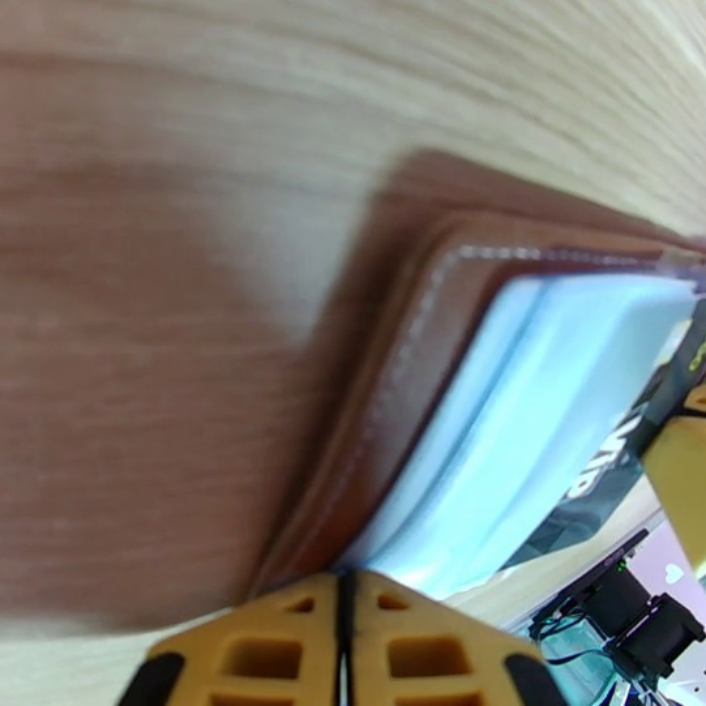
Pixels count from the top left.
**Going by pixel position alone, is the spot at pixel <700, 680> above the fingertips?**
No.

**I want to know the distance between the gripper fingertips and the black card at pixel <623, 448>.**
About 7.3 cm.

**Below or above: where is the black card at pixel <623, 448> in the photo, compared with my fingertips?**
Above.

